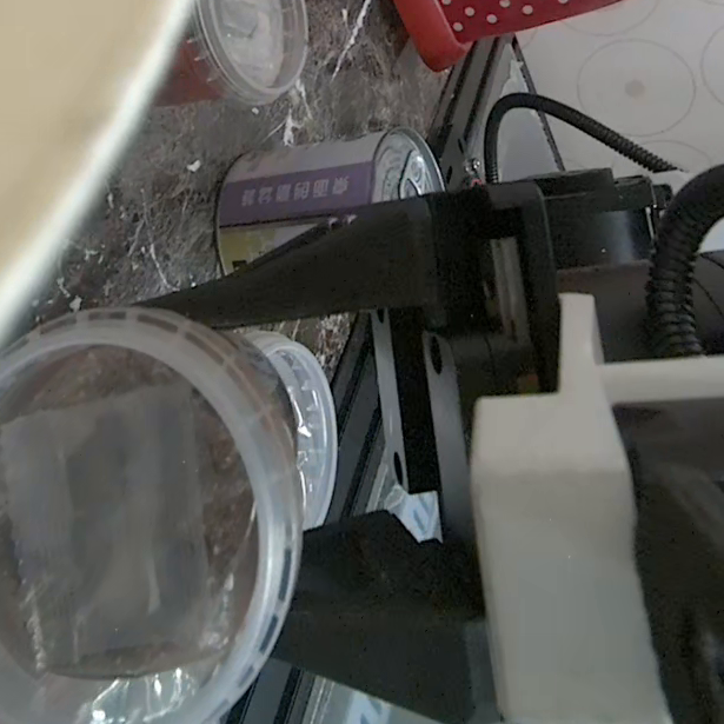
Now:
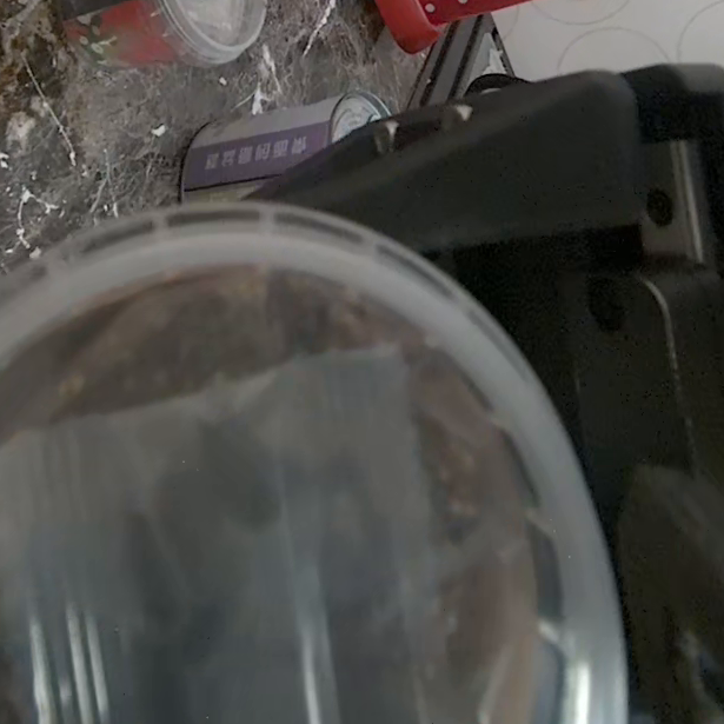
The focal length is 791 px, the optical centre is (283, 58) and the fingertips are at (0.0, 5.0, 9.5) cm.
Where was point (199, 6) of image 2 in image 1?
[242, 47]
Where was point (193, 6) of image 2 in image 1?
[237, 48]
